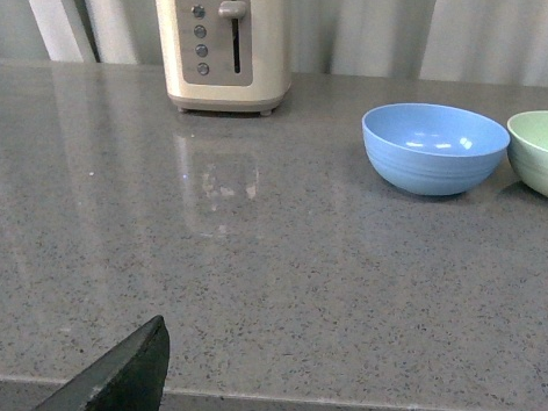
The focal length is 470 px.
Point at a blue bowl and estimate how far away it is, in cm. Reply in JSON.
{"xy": [423, 157], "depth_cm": 36.8}
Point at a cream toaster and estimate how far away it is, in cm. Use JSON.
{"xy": [222, 2], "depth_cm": 49.6}
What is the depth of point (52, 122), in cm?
55.8
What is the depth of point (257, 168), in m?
0.463
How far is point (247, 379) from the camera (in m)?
0.245
